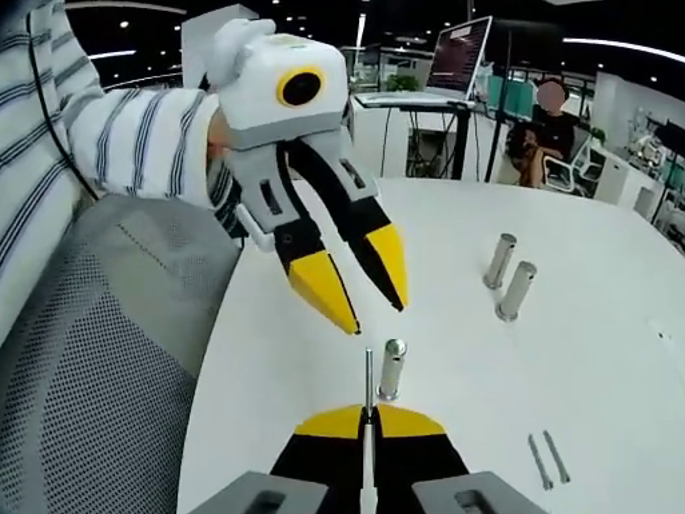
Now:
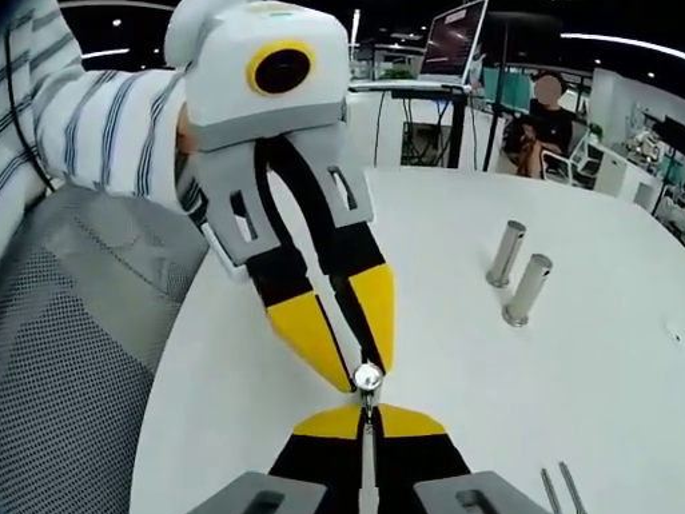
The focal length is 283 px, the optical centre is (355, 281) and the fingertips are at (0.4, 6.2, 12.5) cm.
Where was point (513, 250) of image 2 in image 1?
[505, 258]
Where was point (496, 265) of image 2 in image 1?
[491, 270]
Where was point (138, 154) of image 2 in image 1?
[170, 160]
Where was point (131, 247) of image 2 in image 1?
[170, 252]
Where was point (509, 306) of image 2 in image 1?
[501, 304]
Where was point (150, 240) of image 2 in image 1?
[187, 246]
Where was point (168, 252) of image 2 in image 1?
[203, 257]
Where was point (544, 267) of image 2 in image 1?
[528, 272]
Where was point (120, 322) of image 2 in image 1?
[163, 320]
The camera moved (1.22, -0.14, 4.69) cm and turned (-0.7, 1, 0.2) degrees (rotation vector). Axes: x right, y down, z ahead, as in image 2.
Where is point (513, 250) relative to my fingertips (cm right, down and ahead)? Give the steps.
In image 1: (505, 258)
Lens distortion: large, but it has little effect on this depth
Corrected for the turn = (505, 258) rotated by (0.7, -1, -0.2) degrees = (499, 254)
Shift in x = 499 − 513 = -14 px
Pixels from centre = 499 − 355 = 144 px
Depth = (focal length × move right − pixels from centre × move ahead) ÷ shift = (283 × 1.22 − 144 × 4.69) ÷ (-14) = (345.26 − 675.36) ÷ (-14) = -330.1 ÷ (-14) = 23.6 cm
Right of the camera ≈ 14.9 cm
Down from the camera ≈ -3.0 cm
Offset = (right, down, depth) − fingertips = (14.9, -3.0, 23.6) − (0.4, 6.2, 12.5) = (14.5, -9.2, 11.1) cm
Would the fingertips close on that exact spot? no
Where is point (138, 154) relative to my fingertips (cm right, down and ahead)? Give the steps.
In image 1: (170, 160)
Lens distortion: too large to triangulate
Estimated depth ≈ 14.1 cm
Right of the camera ≈ -15.4 cm
Down from the camera ≈ -9.0 cm
Offset = (right, down, depth) − fingertips = (-15.4, -9.0, 14.1) − (0.4, 6.2, 12.5) = (-15.8, -15.2, 1.6) cm
Would the fingertips close on that exact spot? no
